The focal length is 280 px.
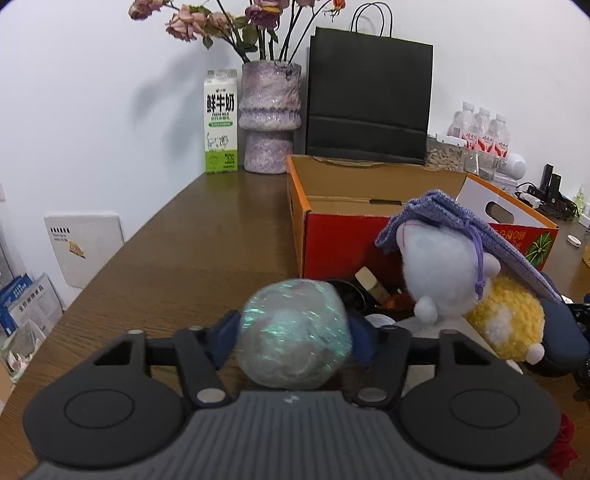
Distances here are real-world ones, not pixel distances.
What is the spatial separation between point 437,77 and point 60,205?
1.276 metres

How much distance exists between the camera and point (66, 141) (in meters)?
0.629

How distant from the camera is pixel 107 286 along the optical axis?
0.734 ft

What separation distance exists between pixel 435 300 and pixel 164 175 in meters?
0.747

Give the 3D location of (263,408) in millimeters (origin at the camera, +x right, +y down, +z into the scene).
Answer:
(-7, 37, 55)

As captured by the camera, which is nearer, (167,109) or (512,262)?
(512,262)

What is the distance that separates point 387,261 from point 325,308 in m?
0.112

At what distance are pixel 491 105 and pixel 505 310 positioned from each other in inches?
28.76

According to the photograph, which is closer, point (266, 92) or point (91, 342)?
point (91, 342)

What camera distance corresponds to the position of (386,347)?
8.4cm

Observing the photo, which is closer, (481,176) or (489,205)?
(489,205)

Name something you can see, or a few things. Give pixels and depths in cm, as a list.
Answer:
- yellow plush (505, 321): 13.4 cm
- purple hat (434, 206): 13.3 cm
- milk carton (220, 122): 53.3 cm

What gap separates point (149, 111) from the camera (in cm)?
60.4

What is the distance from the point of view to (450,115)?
0.580 m

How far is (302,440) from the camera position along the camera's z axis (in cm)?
4.5

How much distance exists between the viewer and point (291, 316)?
12.5 centimetres

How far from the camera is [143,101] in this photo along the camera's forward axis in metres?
0.590

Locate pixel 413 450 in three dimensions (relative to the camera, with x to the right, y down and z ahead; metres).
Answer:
(0.024, 0.040, 0.039)
